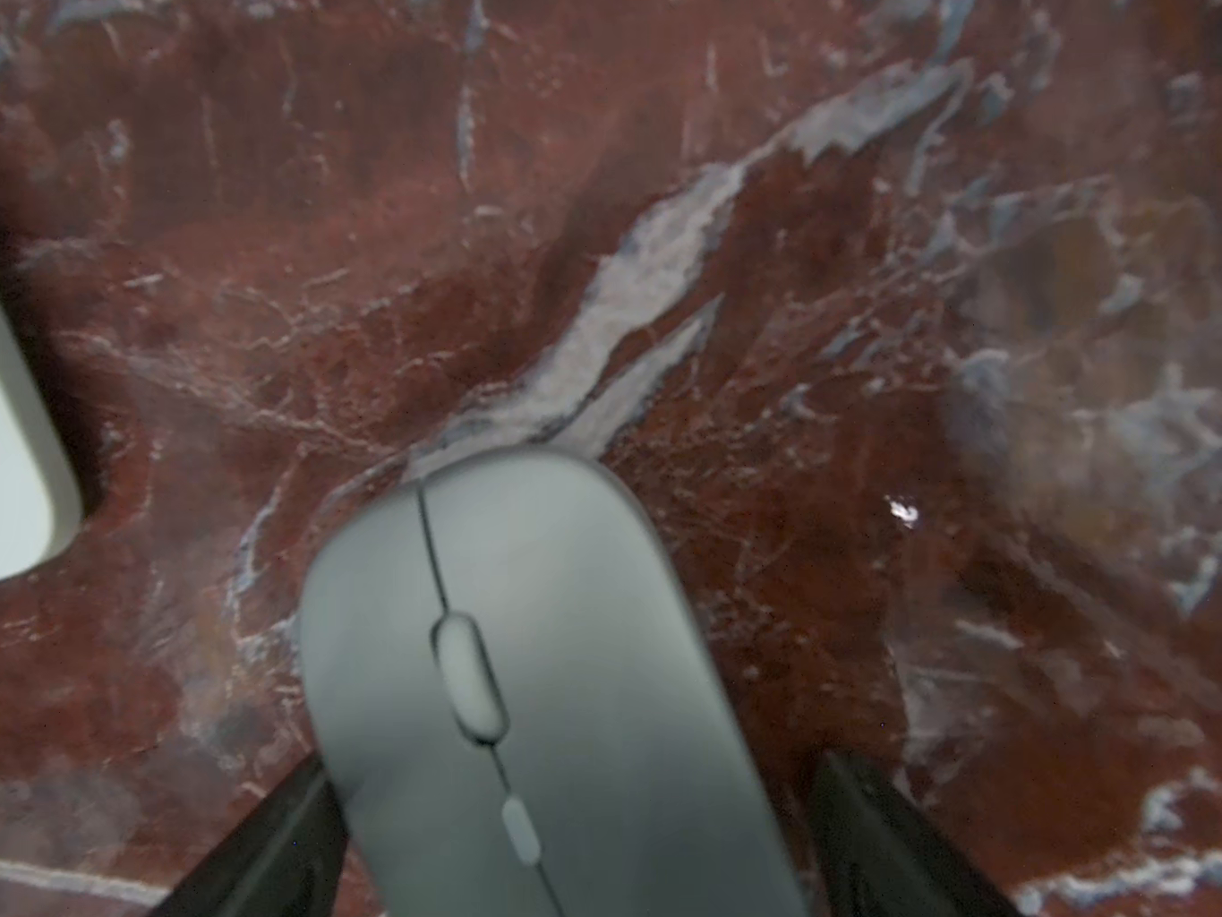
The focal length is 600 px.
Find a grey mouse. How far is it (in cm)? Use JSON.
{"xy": [542, 769], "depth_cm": 8.4}
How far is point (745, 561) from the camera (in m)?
0.092
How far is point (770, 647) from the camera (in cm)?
9.4
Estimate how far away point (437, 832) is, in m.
0.087
